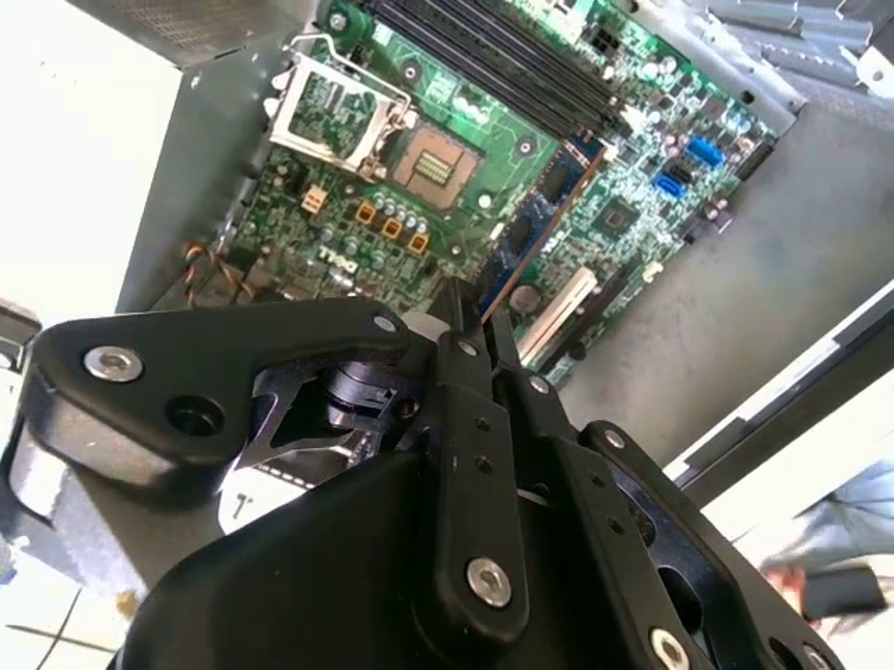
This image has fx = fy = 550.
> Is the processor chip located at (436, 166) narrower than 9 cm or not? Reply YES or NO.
YES
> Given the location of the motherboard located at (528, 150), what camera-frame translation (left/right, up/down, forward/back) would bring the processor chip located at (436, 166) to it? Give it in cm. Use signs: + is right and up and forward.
(+5.3, +0.8, -0.6)
